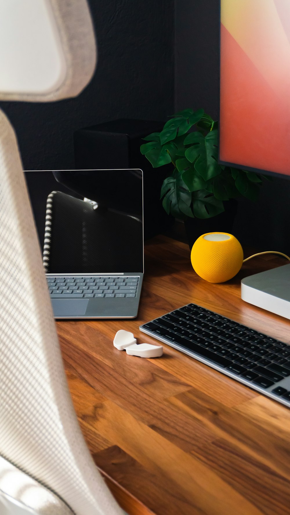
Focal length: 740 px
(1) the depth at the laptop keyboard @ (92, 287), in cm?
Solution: 135.9 centimetres
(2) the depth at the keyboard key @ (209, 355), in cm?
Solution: 112.2 centimetres
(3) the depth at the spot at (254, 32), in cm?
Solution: 127.2 centimetres
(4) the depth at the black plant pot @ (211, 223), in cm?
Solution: 149.2 centimetres
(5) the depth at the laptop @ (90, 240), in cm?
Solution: 141.2 centimetres
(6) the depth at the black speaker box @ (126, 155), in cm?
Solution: 155.8 centimetres
